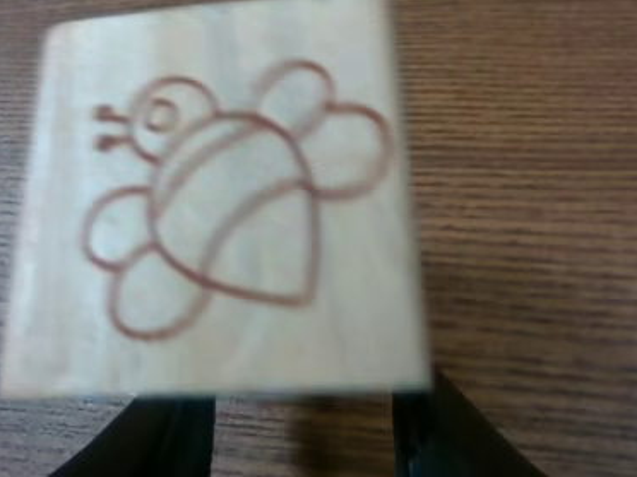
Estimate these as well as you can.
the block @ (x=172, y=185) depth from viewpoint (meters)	0.047
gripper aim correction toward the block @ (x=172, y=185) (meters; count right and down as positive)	-0.011, -0.050
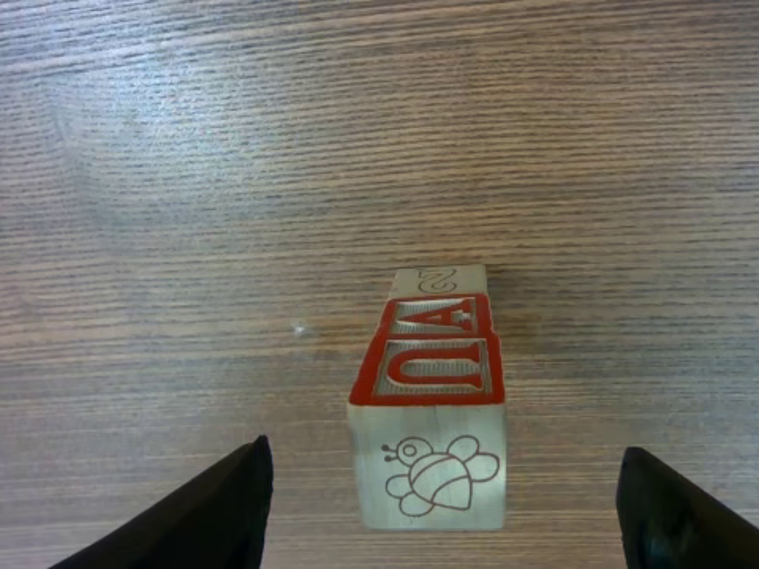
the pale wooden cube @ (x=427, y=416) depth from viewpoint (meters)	0.098
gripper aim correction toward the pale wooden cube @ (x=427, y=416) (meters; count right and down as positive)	-0.003, -0.007
